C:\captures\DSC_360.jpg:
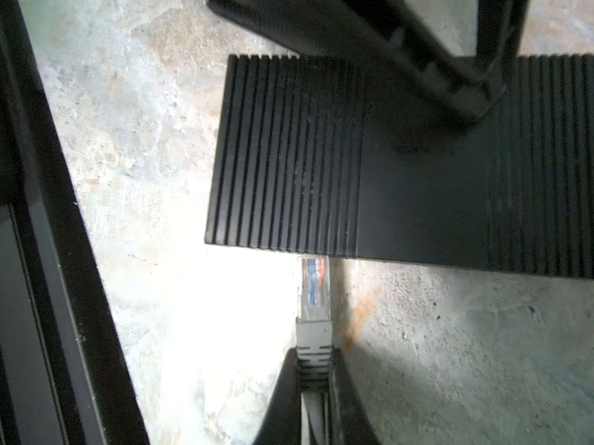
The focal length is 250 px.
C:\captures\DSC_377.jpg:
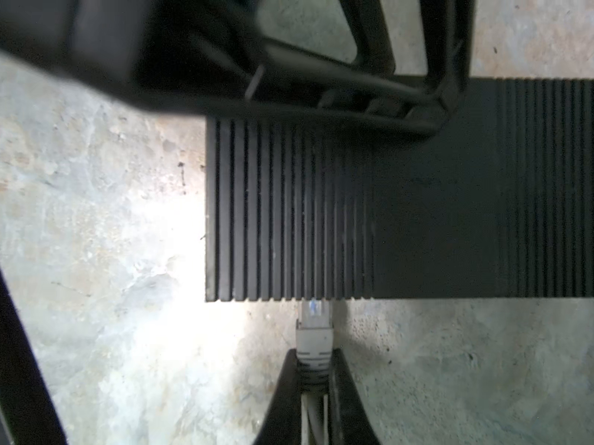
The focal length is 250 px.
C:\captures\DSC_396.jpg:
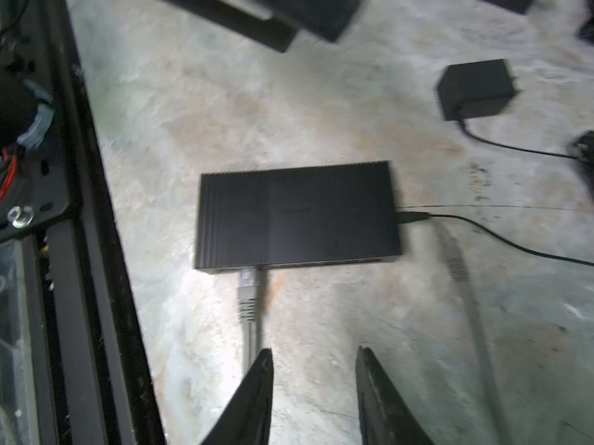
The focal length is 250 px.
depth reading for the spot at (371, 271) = 18.6 cm
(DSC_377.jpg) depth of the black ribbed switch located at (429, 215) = 7.8 cm
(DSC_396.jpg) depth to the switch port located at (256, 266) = 17.6 cm
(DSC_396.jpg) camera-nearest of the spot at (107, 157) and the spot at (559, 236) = the spot at (559, 236)
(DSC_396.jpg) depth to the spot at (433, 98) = 21.9 cm
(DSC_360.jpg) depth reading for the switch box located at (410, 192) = 8.0 cm
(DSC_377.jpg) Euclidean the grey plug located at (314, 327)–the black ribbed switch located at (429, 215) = 5.1 cm
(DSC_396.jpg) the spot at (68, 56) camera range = 27.5 cm
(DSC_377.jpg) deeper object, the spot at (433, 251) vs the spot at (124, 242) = the spot at (124, 242)
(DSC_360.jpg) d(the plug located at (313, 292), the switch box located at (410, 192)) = 4.6 cm
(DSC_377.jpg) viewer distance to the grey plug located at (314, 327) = 8.6 cm
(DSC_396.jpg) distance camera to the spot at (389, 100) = 22.3 cm
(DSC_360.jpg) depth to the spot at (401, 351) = 9.6 cm
